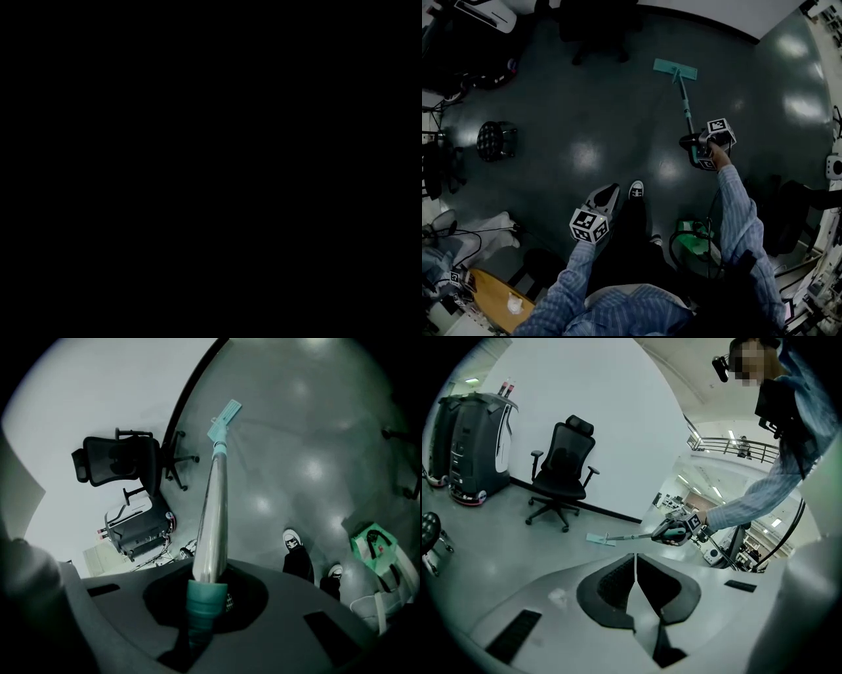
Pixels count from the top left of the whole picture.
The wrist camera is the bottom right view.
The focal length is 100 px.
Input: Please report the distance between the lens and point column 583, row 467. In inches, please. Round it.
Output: 48
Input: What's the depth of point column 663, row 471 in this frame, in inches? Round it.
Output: 66
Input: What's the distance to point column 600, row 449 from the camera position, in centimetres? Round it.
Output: 118
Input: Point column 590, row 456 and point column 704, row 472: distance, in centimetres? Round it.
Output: 460
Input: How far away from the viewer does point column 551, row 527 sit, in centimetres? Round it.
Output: 85
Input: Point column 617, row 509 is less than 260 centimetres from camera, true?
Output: yes
